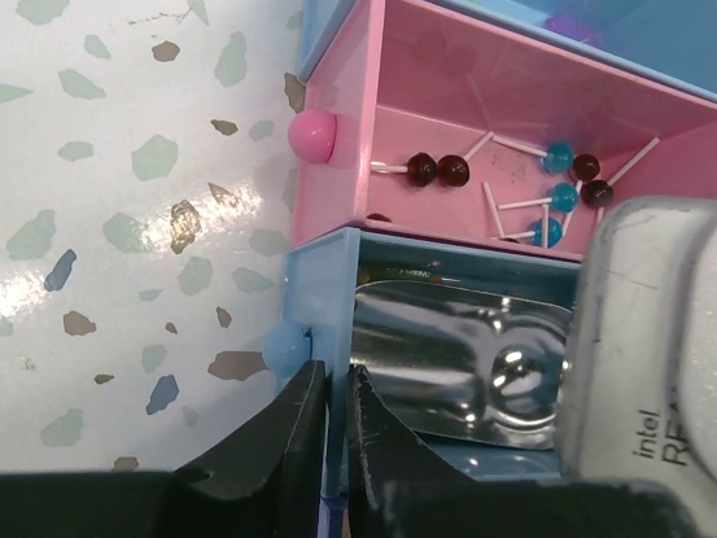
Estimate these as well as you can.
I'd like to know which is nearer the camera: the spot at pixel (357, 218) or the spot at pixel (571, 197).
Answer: the spot at pixel (357, 218)
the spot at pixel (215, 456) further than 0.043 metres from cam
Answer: yep
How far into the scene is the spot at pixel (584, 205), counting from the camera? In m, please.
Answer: 0.258 metres
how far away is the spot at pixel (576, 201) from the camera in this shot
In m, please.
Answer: 0.250 metres
